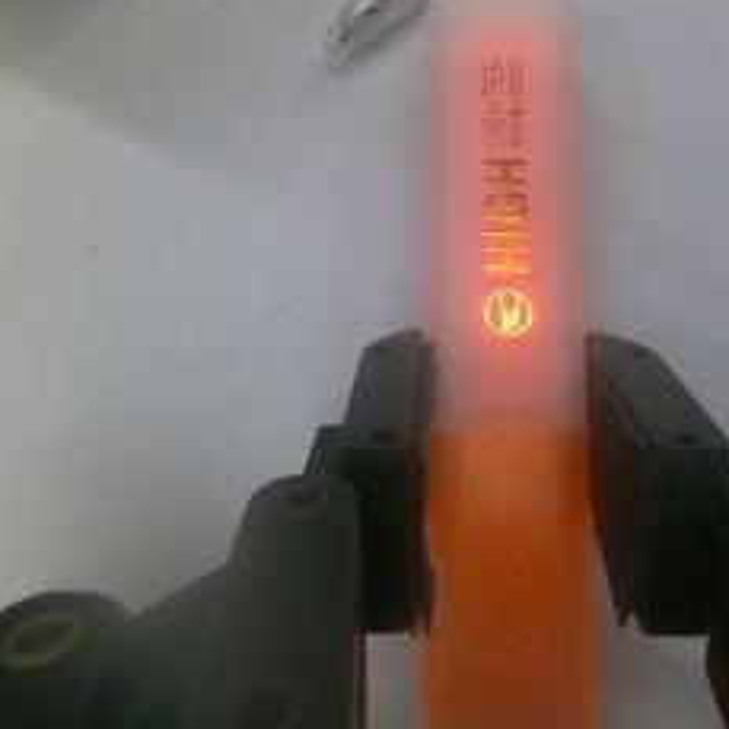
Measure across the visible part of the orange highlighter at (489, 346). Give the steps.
Physical size ≈ 1.9 cm
Edge pixels: (434, 346), (580, 346)
Size in pixels = 580 − 434 = 146 px
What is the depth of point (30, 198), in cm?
13.5
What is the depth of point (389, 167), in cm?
13.4
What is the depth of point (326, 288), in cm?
12.8
